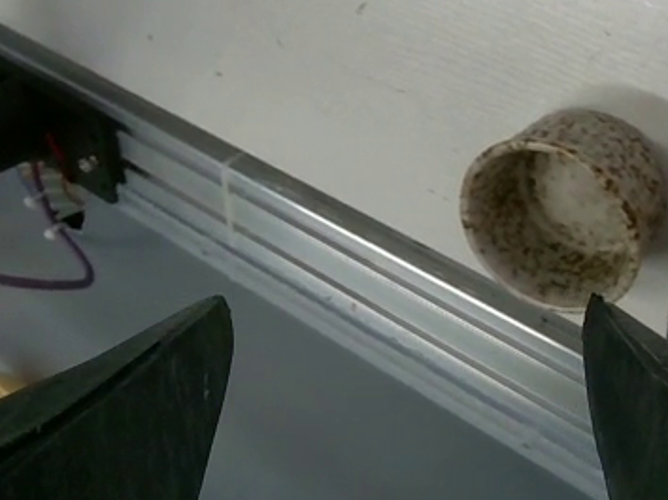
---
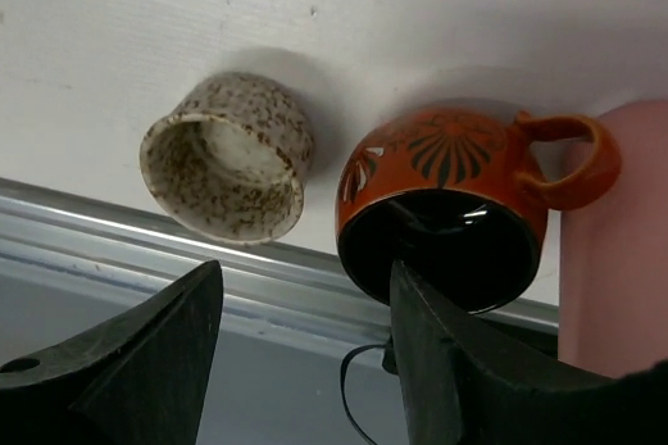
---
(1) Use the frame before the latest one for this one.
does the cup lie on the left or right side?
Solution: right
